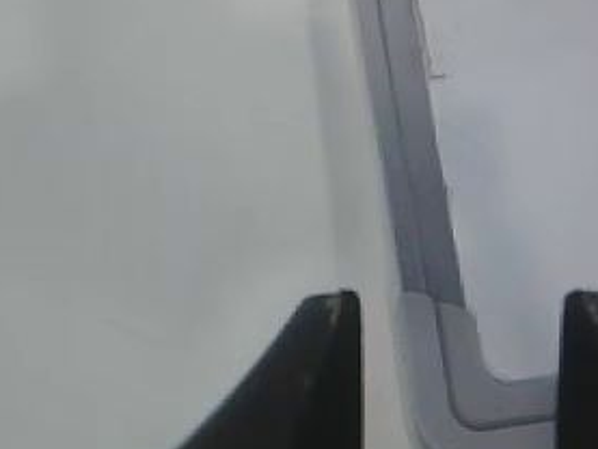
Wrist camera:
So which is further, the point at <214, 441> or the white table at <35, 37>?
white table at <35, 37>
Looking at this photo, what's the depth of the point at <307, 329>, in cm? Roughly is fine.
11
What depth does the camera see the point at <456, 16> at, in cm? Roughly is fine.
33
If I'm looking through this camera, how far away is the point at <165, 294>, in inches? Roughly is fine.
12
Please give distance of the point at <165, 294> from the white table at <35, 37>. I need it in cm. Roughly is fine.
9
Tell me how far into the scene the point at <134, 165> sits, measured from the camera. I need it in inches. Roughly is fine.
13
